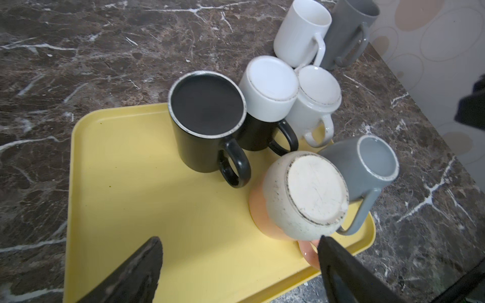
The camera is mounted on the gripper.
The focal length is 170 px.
Query: Quick check: fingertips to the cream-and-peach mug near <312, 188>, along the approach axis, how far? Use a full sentence.
Result: Only counting the approach direction, the cream-and-peach mug near <312, 188> is forward of the fingertip plane by 7 cm.
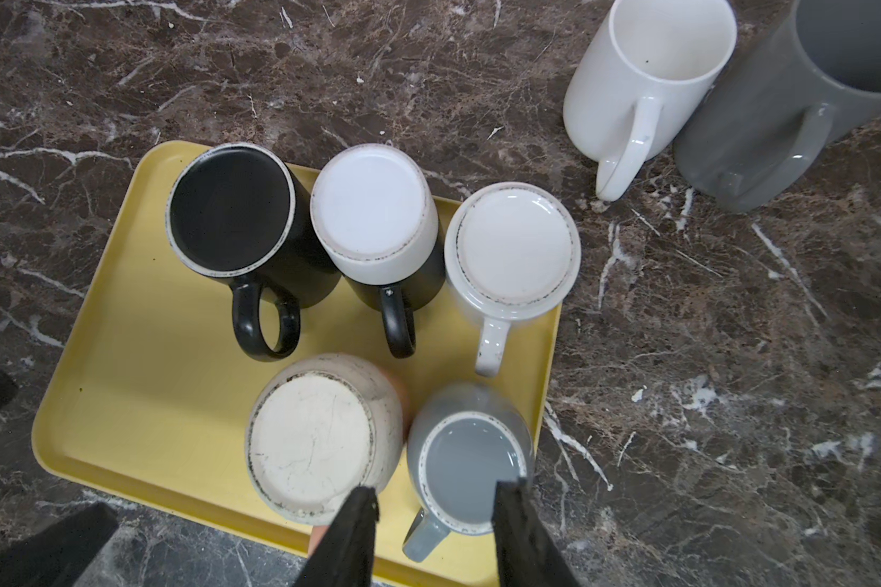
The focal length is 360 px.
Query: Quick check: fingertips to the grey mug, along the approach axis, how far? Use a full sentence.
Result: Only counting the approach direction, the grey mug is forward of the fingertip plane by 6 cm.
